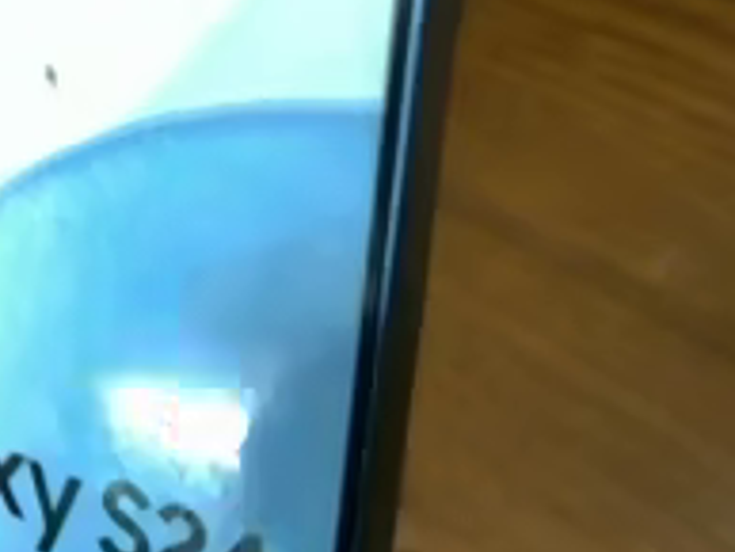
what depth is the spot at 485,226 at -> It's about 37.7 cm away.
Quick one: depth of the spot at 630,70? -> Maybe 35.1 cm.
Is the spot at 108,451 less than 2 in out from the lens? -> no
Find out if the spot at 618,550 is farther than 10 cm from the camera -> yes
